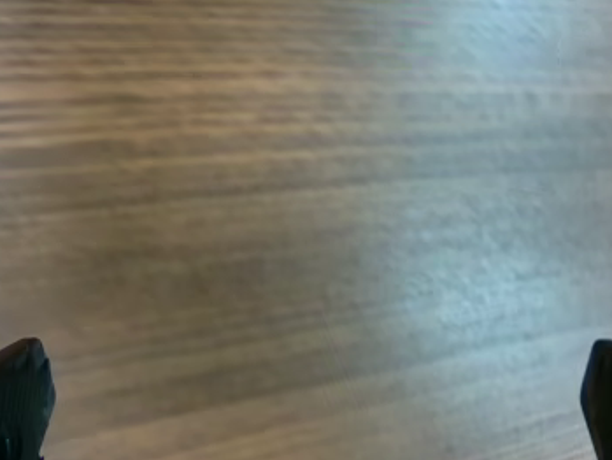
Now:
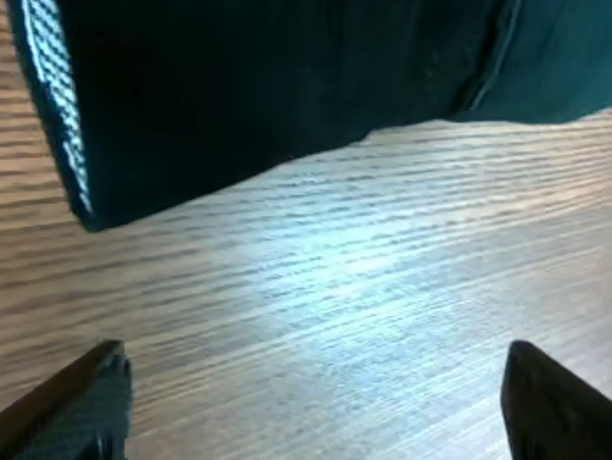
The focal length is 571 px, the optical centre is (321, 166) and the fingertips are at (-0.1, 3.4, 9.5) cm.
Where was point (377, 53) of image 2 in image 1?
out of view
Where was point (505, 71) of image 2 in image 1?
out of view
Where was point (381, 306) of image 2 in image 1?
[452, 179]
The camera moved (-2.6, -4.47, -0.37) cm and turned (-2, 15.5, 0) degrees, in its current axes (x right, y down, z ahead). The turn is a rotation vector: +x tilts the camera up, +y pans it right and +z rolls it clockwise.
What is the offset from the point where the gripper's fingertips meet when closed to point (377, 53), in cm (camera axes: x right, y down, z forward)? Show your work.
Same point in image 1: out of view, so can't triangulate
Estimated depth ≈ 10.0 cm
Right of the camera = (x − centre x) × depth / focal length = (377 − 321) × 10.0 / 571 = 1.0 cm
Down from the camera = (y − centre y) × depth / focal length = (53 − 166) × 10.0 / 571 = -2.0 cm
Offset = (right, down, depth) − fingertips = (1.0, -2.0, 10.0) − (-0.1, 3.4, 9.5) = (1.1, -5.4, 0.5) cm
Between the fingers? no
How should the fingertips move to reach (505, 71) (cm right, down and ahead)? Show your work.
Same point in image 1: out of view, so can't triangulate
Estimated depth ≈ 12.2 cm
Right of the camera = (x − centre x) × depth / focal length = (505 − 321) × 12.2 / 571 = 3.9 cm
Down from the camera = (y − centre y) × depth / focal length = (71 − 166) × 12.2 / 571 = -2.0 cm
Offset = (right, down, depth) − fingertips = (3.9, -2.0, 12.2) − (-0.1, 3.4, 9.5) = (4.0, -5.4, 2.7) cm
Between the fingers? no
